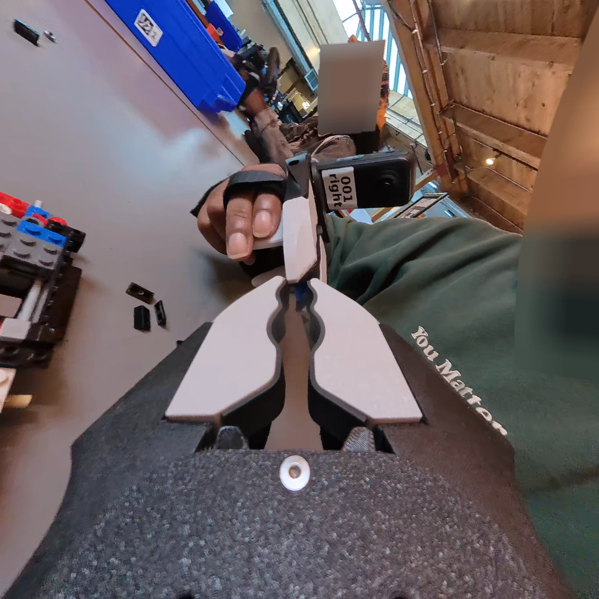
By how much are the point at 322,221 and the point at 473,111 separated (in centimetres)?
575.6

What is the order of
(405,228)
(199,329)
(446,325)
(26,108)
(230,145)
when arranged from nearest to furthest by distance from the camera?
(199,329) → (26,108) → (446,325) → (405,228) → (230,145)

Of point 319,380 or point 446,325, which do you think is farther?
point 446,325

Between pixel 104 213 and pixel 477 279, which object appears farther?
pixel 477 279

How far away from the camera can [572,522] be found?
0.545 ft

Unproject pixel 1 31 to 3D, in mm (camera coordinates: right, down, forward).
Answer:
(-249, -224, 210)

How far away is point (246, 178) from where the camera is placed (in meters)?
0.158

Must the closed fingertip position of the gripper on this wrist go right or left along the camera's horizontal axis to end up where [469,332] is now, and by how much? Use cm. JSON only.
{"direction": "right", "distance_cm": 17.5}

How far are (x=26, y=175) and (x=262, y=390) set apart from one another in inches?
8.38

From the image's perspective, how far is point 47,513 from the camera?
94mm

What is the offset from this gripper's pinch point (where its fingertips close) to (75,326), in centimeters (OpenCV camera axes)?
(-11.9, 2.4, -0.9)

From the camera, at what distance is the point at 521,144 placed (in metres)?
3.484

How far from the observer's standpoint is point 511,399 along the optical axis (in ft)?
0.695

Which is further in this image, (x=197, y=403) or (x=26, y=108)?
(x=26, y=108)

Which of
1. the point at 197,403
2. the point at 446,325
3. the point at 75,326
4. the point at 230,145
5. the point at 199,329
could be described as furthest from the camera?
the point at 230,145

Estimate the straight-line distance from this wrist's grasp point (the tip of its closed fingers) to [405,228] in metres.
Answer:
0.314

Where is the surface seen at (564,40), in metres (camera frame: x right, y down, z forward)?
(2.665, -2.599, 2.524)

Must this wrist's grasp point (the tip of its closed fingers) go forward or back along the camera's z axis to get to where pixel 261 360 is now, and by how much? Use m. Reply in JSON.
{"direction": "back", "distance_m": 0.065}

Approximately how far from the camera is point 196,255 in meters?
0.255

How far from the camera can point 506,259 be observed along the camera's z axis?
286 millimetres

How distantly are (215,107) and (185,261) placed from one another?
0.572 m

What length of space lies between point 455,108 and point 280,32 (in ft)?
11.904

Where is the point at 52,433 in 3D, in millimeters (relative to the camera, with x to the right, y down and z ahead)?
(-105, 57, 107)

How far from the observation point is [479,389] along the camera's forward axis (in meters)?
0.227

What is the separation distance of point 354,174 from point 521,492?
280 mm

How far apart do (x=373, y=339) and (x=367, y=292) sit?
0.962 ft

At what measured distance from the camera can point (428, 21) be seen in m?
3.685
